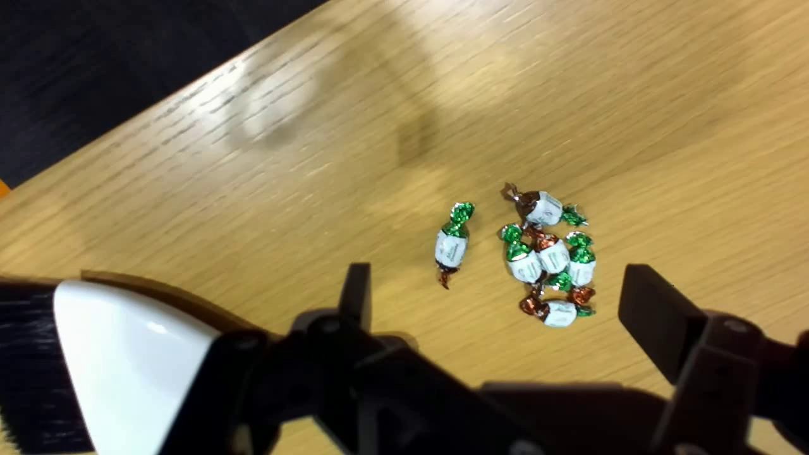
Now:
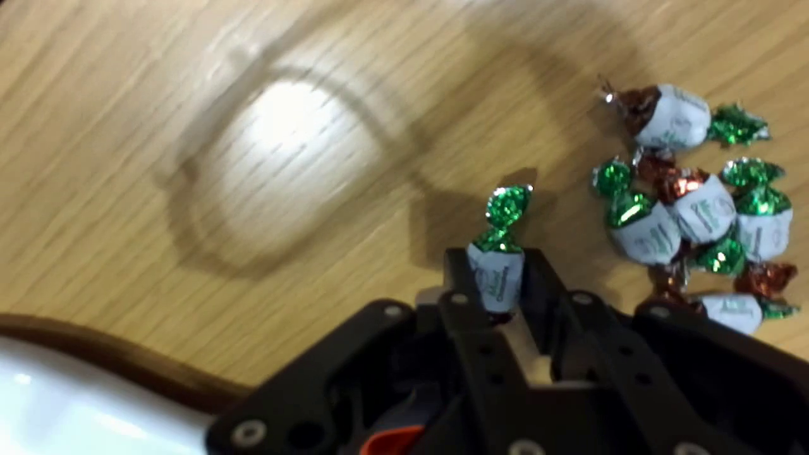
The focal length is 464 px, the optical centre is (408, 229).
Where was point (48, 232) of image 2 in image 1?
[168, 225]
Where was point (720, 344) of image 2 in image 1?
on the gripper
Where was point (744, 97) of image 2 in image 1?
[579, 202]
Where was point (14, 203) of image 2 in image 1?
[150, 204]
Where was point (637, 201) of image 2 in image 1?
[522, 248]
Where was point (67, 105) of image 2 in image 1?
[205, 152]
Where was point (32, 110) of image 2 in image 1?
[180, 152]
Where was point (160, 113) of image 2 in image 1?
[263, 165]
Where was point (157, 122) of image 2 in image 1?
[260, 170]
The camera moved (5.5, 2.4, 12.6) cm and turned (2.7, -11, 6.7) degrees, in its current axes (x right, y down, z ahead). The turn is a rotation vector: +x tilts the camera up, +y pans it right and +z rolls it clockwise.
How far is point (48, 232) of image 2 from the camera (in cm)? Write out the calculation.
Match in image 1: (168, 225)
Lens distortion: small
With the camera's turn undone = (168, 225) rotated by (-2.7, 11, -6.7) degrees = (274, 267)
Shift in x = 274 - 48 = 226 px
Pixels from centre = 274 - 408 = -134 px
Depth = (focal length · move right - pixels from centre · move ahead) / shift = (464 · 5.5 - (-134) · 12.6) / 226 = (2552 - (-1688.4)) / 226 = 4240.4 / 226 = 18.8 cm
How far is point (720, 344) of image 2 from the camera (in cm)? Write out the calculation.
Match in image 1: it moves with the camera, so can't triangulate
Depth ≈ 10.6 cm
